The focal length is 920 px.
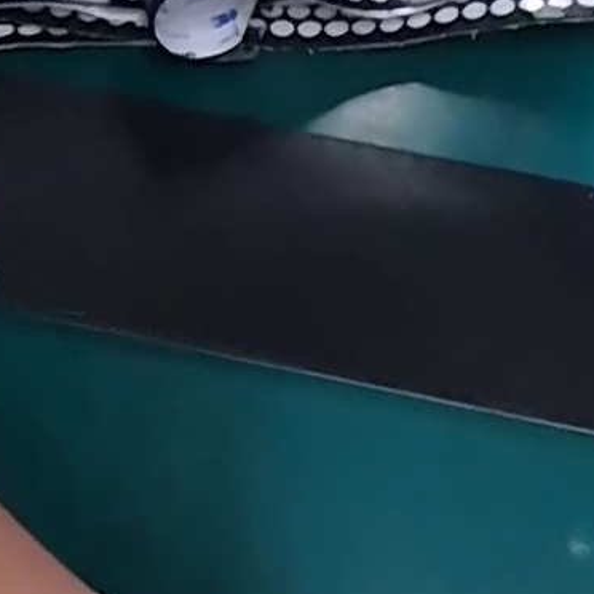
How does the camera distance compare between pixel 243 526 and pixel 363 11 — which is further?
pixel 363 11

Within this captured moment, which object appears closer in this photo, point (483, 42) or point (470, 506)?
point (470, 506)

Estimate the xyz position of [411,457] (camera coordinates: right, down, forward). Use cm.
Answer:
(3.6, 5.1, 29.5)

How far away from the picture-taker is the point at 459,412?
0.297 m

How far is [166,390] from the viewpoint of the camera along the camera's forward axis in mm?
312

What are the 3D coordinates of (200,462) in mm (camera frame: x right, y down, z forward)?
(-32, 54, 310)

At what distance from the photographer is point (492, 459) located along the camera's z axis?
0.291 metres

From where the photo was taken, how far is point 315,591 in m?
0.293

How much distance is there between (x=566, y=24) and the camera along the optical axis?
0.367m

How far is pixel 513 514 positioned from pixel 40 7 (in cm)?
26.5

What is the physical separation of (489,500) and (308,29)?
0.699ft

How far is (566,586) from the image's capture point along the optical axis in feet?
0.902

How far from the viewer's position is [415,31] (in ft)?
1.233

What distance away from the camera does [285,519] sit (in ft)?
0.990

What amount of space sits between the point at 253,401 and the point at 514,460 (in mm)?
86

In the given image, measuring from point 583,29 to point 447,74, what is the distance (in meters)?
0.058

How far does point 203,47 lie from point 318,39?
5.0 cm

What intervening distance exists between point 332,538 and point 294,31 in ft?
0.691

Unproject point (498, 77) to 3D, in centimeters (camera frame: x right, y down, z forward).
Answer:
(8.5, -9.2, 37.9)

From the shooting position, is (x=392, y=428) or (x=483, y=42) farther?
(x=483, y=42)

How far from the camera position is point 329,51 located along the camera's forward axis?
1.247 ft
